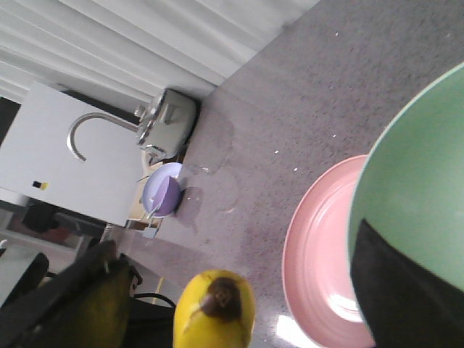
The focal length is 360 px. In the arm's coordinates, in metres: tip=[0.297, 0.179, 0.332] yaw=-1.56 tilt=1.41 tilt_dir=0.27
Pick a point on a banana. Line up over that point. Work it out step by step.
Banana: pixel (214, 311)
Going straight down, the gripper lands: right of the image
Gap right in the image ~ -0.027 m
Gap up in the image ~ -0.001 m
Image right, in the arm's axes = (cos(yaw), sin(yaw)) = (cos(-1.56), sin(-1.56)) = (0.011, -1.000)
Image up, in the arm's axes = (-sin(yaw), cos(yaw)) = (1.000, 0.011)
Move = gap right * image right + gap up * image up = -0.027 * (0.011, -1.000) + (-0.001) * (1.000, 0.011) = (-0.001, 0.027) m
New position = tip + move = (0.297, 0.179) + (-0.001, 0.027) = (0.296, 0.206) m
Distance to move = sqrt((-0.001)**2 + 0.027**2) = 0.027 m
Lined up to begin with (within 0.02 m)? 0.027 >= 0.02, so no
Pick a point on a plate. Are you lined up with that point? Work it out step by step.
Plate: pixel (317, 288)
Going straight down, the gripper lands: right of the image
Gap right in the image ~ -0.169 m
Gap up in the image ~ 0.159 m
Image right, in the arm's axes = (cos(yaw), sin(yaw)) = (cos(-1.56), sin(-1.56)) = (0.011, -1.000)
Image up, in the arm's axes = (-sin(yaw), cos(yaw)) = (1.000, 0.011)
Move = gap right * image right + gap up * image up = -0.169 * (0.011, -1.000) + 0.159 * (1.000, 0.011) = (0.157, 0.171) m
New position = tip + move = (0.297, 0.179) + (0.157, 0.171) = (0.454, 0.350) m
Distance to move = sqrt(0.157**2 + 0.171**2) = 0.232 m
Lined up (within 0.02 m)? 0.232 >= 0.02, so no
